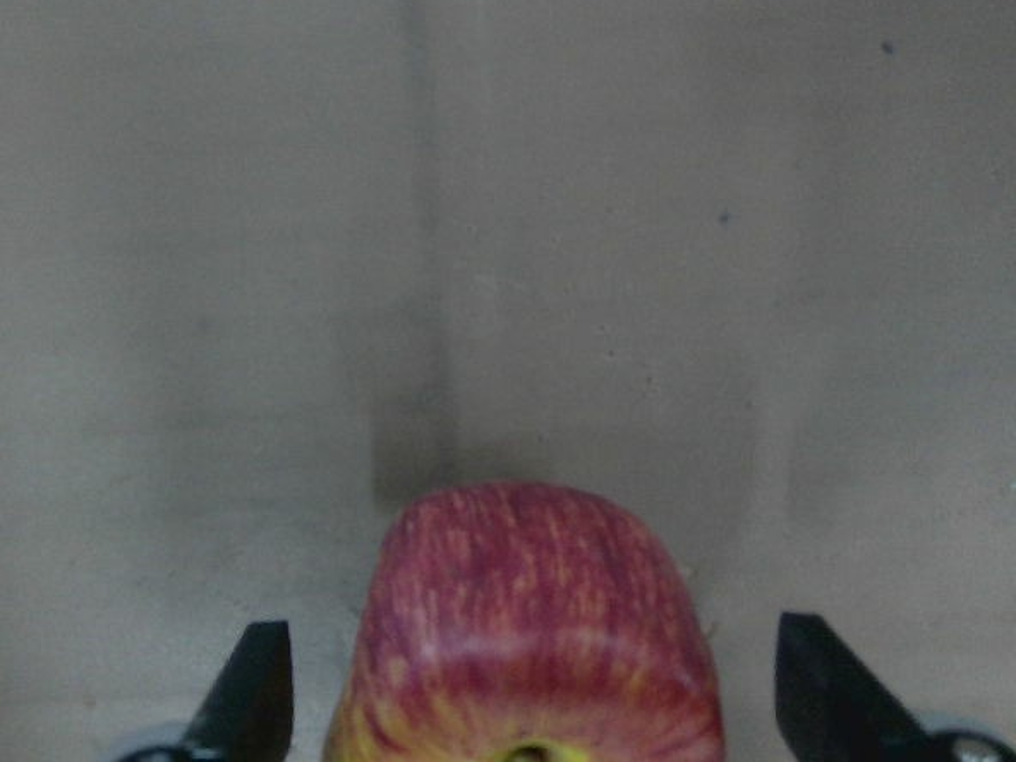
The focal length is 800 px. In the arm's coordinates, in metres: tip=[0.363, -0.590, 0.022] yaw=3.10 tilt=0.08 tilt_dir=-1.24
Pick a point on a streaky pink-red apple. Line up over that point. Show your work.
Streaky pink-red apple: at (529, 634)
Where the gripper would land: (529, 639)
Gap right in the picture: about -0.002 m
Gap up in the picture: about 0.019 m
Picture right, in the arm's axes = (cos(yaw), sin(yaw)) = (cos(3.10), sin(3.10)) = (-0.999, 0.042)
Picture up, in the arm's axes = (-sin(yaw), cos(yaw)) = (-0.042, -0.999)
Move = gap right * picture right + gap up * picture up = -0.002 * (-0.999, 0.042) + 0.019 * (-0.042, -0.999) = (0.001, -0.019) m
Target = tip + move = (0.363, -0.590) + (0.001, -0.019) = (0.364, -0.609) m
Length of the move = sqrt(0.001^2 + (-0.019)^2) = 0.019 m
Lined up already (within 0.02 m)? 0.019 < 0.02, so yes
